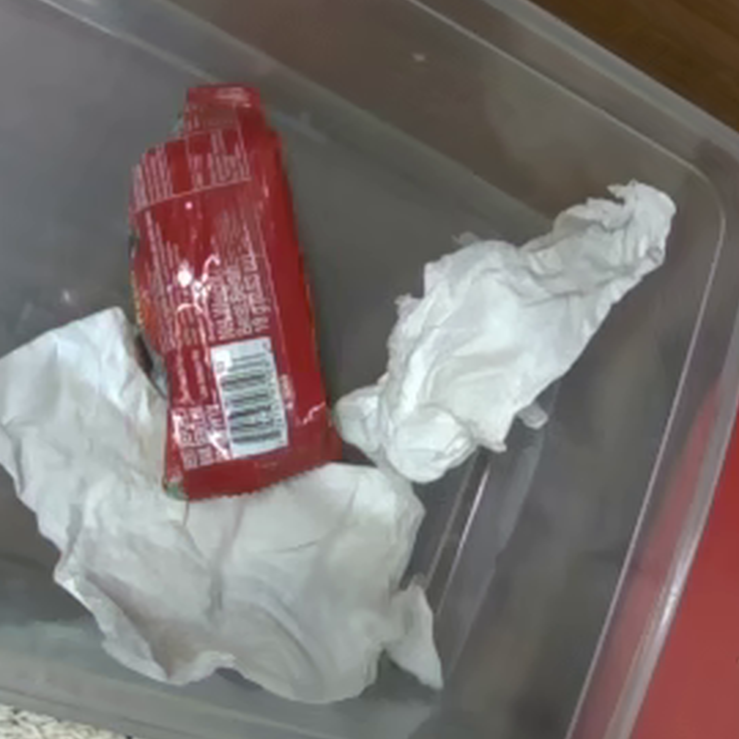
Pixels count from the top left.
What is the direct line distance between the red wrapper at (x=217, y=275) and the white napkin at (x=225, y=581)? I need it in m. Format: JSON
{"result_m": 0.088}
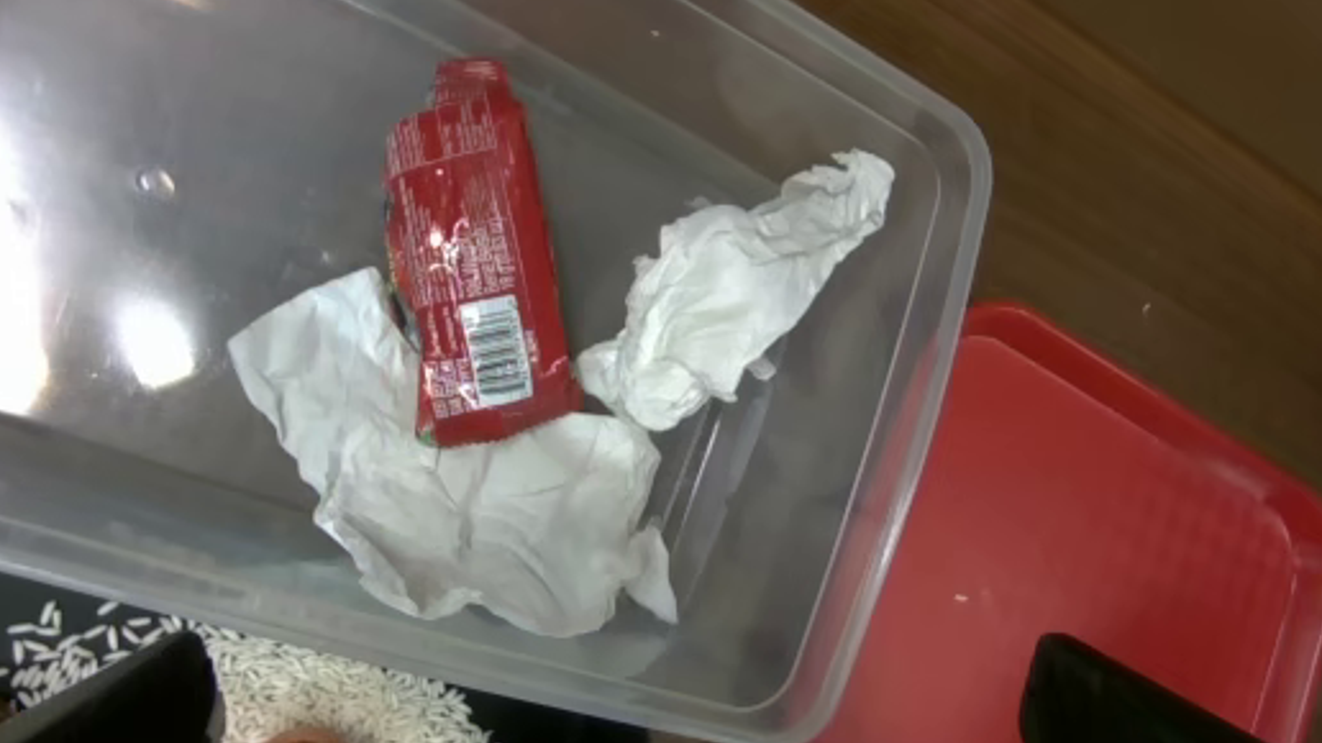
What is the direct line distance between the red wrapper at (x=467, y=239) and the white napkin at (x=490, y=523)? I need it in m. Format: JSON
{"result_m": 0.088}
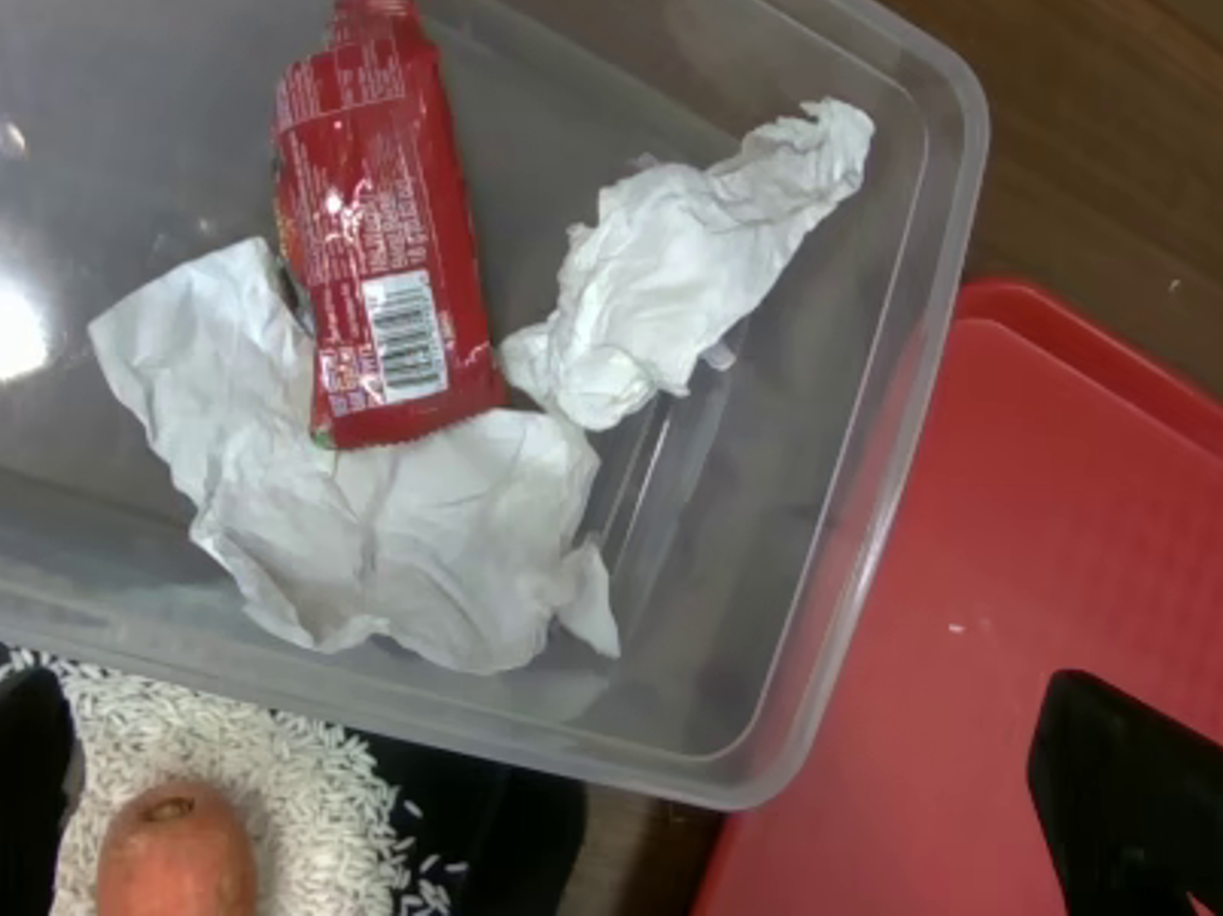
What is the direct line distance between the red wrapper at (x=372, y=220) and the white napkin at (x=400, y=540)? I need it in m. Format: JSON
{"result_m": 0.084}
